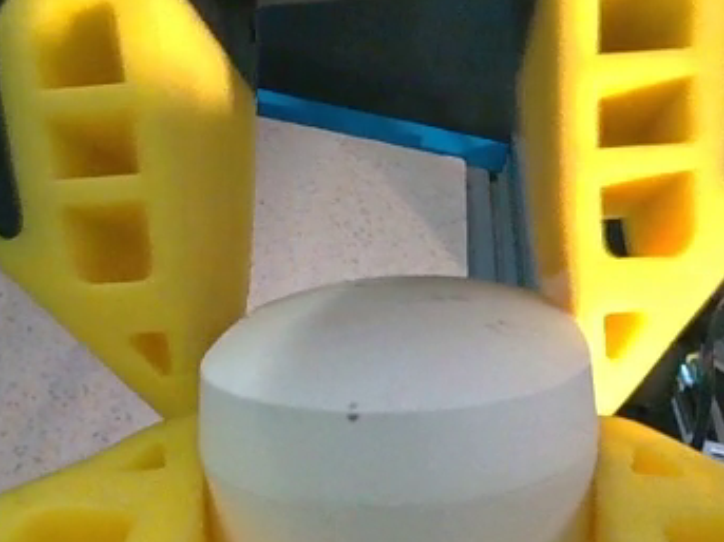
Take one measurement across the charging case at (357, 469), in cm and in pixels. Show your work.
Real size ≈ 3.4 cm
Opposite edges: (205, 469), (592, 469)
Apparent size = 592 - 205 = 387 px
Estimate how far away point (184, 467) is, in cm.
7.5
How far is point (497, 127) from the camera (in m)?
0.777
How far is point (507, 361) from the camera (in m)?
0.073
